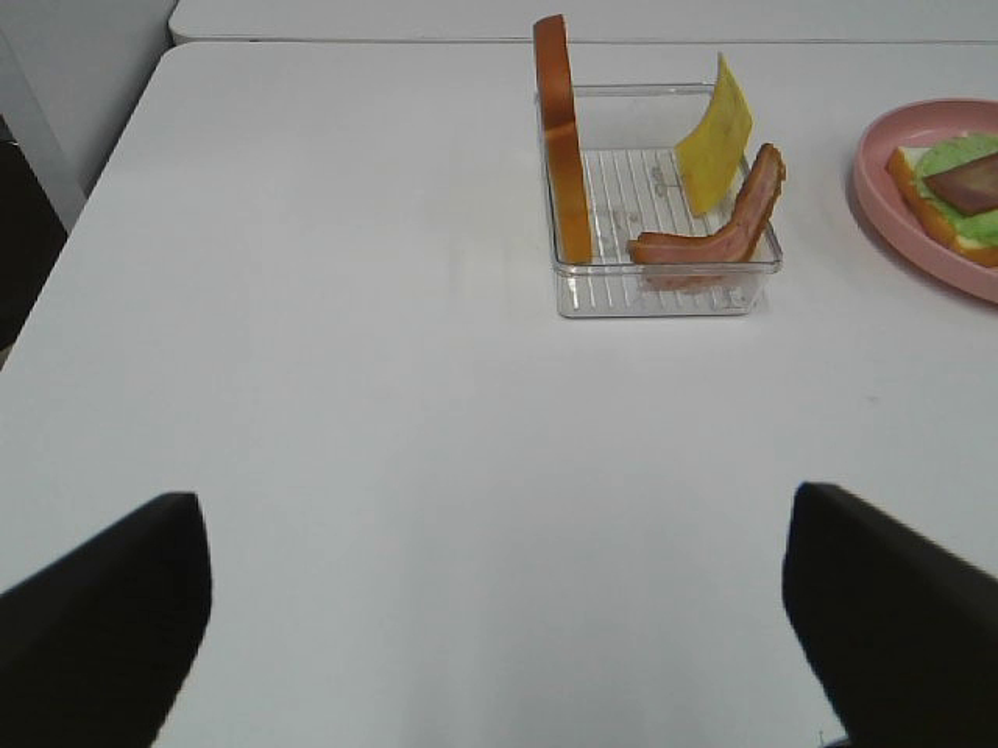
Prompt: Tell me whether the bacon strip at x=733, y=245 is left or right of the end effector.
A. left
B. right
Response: B

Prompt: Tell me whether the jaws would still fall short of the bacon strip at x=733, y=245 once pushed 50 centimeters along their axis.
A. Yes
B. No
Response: B

